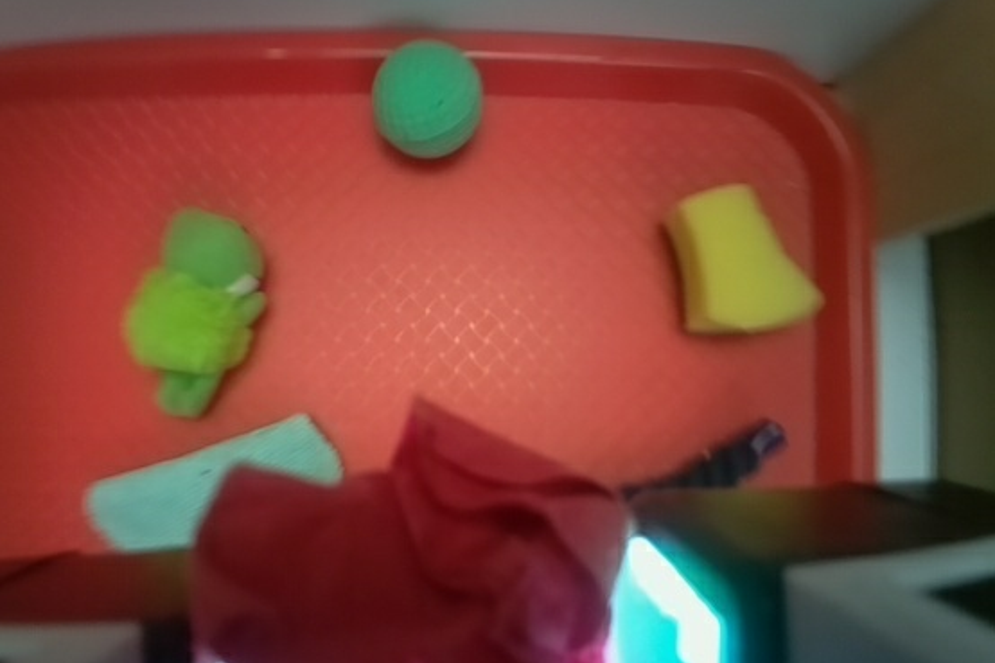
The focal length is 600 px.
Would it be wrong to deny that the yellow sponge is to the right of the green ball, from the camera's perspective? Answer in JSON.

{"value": "yes"}

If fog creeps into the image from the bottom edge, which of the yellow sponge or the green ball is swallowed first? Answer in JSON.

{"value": "the yellow sponge"}

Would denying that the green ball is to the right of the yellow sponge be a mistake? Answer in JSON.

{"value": "no"}

